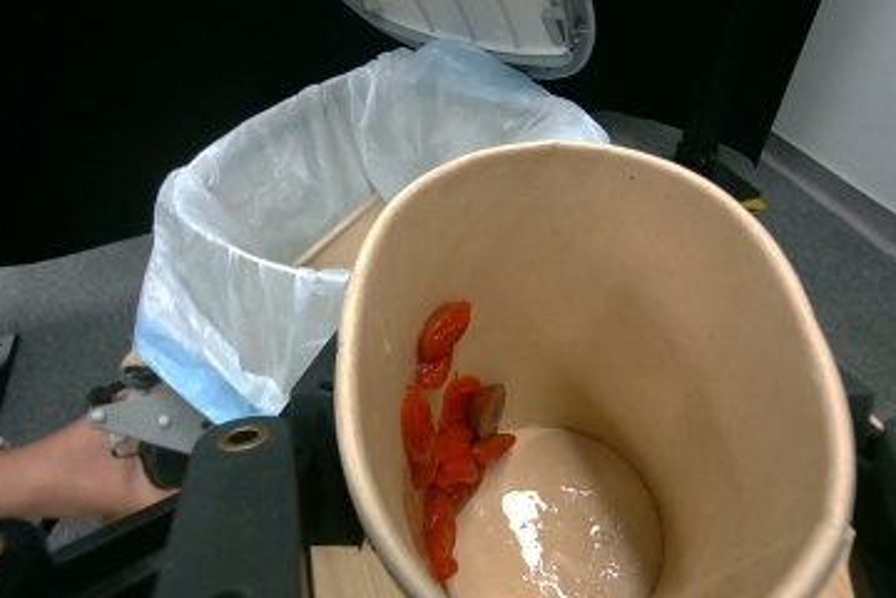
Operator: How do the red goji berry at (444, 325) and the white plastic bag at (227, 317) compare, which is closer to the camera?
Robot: The red goji berry
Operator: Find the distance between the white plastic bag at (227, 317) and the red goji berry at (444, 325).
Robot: 18.3 centimetres
